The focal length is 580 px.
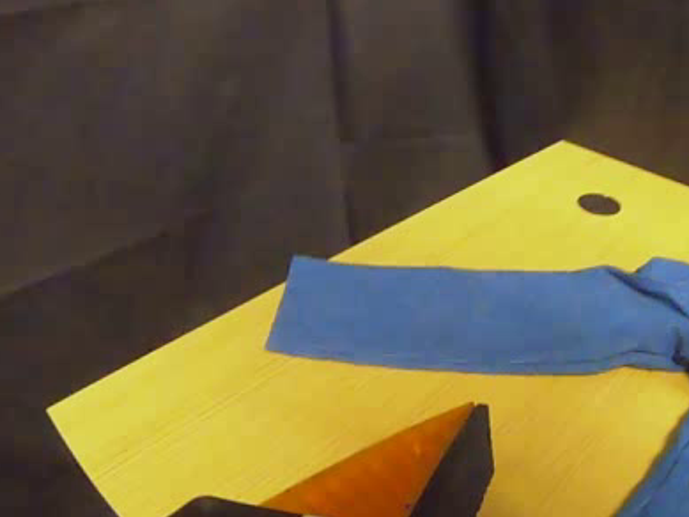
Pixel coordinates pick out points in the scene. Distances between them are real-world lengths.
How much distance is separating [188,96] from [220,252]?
274 mm

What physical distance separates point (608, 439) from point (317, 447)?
0.20 meters

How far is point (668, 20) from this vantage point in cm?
55.8

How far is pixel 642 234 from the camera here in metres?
0.59

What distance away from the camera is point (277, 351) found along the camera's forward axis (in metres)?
0.47

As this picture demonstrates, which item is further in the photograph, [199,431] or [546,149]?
[546,149]

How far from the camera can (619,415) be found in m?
0.37

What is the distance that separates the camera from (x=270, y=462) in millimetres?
379

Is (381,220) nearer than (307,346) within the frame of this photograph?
No

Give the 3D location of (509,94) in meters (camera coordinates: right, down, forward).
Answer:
(0.250, -0.296, 0.839)

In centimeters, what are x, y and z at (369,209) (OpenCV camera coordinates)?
(4.4, -9.7, 102.0)

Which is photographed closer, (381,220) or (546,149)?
(546,149)

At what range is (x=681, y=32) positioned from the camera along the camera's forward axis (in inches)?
21.84

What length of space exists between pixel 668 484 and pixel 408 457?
27.8 cm

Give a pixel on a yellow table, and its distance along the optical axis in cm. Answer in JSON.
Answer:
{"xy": [220, 408], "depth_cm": 42.6}

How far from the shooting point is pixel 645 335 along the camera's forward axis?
42.9 cm

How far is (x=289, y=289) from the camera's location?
54.3 centimetres

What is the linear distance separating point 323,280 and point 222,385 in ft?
0.52
